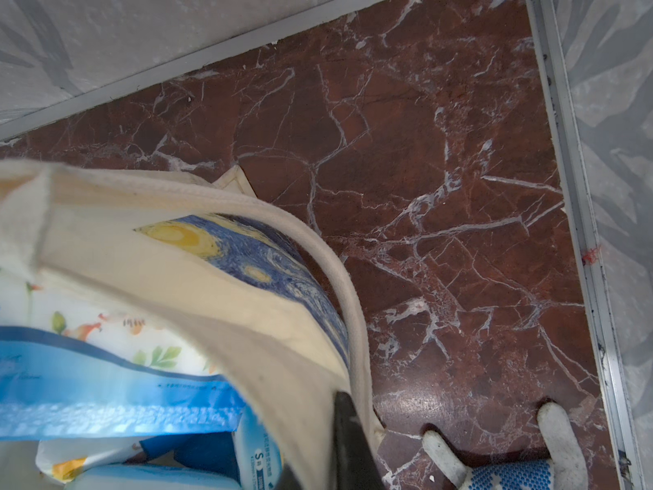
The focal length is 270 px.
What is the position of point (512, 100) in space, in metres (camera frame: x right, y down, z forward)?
(0.205, -0.148, 0.303)

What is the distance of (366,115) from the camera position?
1.066ft

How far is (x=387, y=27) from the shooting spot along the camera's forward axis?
12.46 inches

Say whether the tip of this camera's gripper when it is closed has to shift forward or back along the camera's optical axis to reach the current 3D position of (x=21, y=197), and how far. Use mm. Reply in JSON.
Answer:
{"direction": "back", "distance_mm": 31}

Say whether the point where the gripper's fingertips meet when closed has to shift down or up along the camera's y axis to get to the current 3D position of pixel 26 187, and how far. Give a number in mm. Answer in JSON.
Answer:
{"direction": "up", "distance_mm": 64}

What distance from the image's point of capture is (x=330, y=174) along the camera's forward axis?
0.33 m

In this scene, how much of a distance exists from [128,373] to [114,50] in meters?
0.39

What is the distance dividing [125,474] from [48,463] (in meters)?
0.04

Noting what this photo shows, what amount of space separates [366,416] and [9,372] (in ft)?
0.46

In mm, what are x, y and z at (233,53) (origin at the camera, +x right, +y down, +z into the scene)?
(-116, -223, 344)

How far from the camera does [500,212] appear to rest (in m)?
0.31

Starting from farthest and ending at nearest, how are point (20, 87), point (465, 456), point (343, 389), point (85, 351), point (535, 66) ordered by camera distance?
1. point (20, 87)
2. point (465, 456)
3. point (535, 66)
4. point (85, 351)
5. point (343, 389)

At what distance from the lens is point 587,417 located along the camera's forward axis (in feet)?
1.01

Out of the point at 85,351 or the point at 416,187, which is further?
the point at 416,187

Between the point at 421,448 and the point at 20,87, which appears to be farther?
the point at 20,87

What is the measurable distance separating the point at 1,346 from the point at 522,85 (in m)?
0.44

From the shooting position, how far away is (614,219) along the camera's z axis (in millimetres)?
315

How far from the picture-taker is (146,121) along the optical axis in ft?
1.19

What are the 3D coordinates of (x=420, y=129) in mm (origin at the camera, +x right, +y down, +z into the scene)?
(108, -124, 318)

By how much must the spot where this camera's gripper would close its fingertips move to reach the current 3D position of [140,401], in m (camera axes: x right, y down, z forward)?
(-0.087, 0.016, 0.032)

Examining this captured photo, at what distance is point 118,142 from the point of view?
37.0 centimetres

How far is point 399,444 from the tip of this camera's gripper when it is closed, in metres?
0.32

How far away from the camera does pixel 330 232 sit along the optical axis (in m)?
0.34

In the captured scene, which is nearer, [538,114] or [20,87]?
[538,114]

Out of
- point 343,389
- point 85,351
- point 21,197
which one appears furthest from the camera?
point 85,351

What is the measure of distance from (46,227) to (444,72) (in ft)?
1.19

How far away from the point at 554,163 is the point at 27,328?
1.409ft
